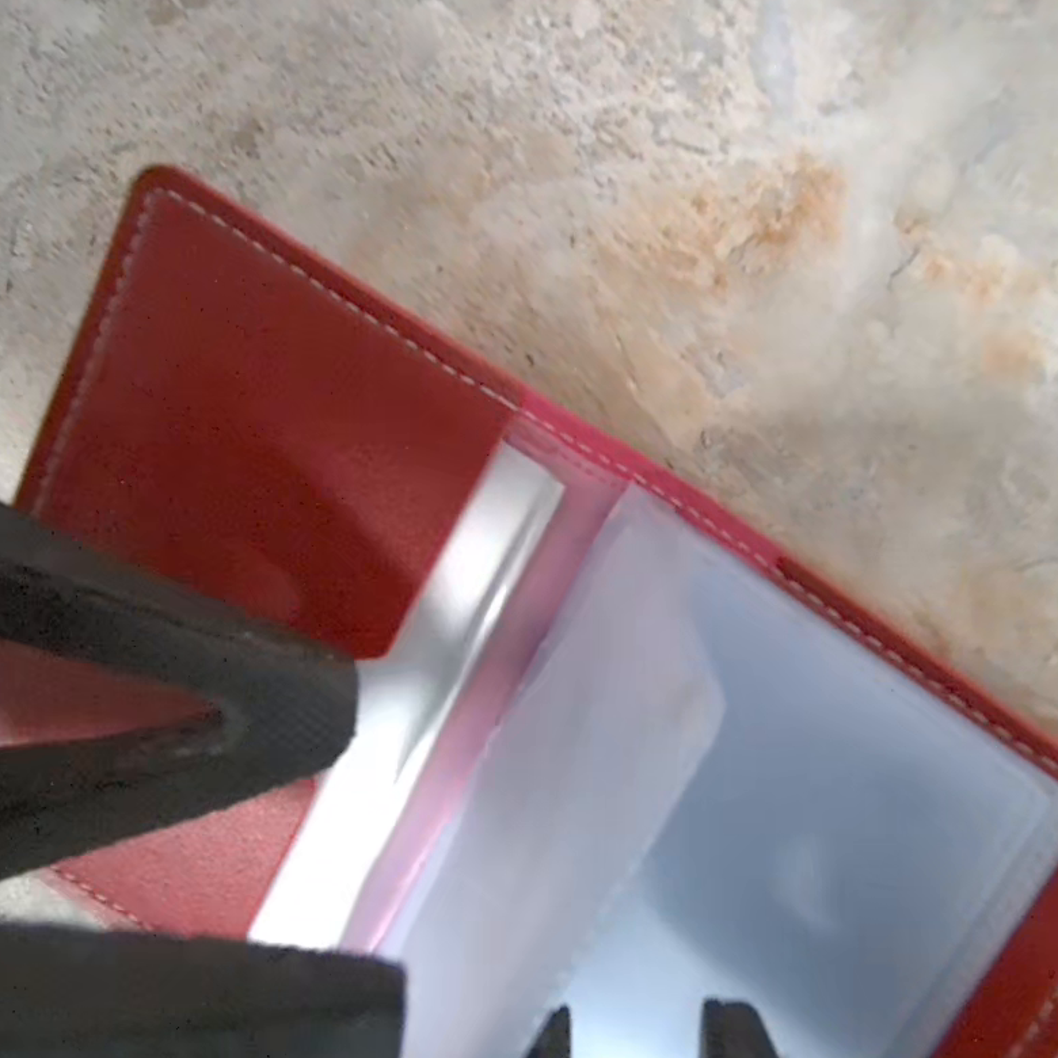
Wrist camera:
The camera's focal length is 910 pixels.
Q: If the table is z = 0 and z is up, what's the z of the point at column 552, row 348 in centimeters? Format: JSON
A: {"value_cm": 0.0}
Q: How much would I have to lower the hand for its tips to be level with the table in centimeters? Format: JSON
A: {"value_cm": 3.8}
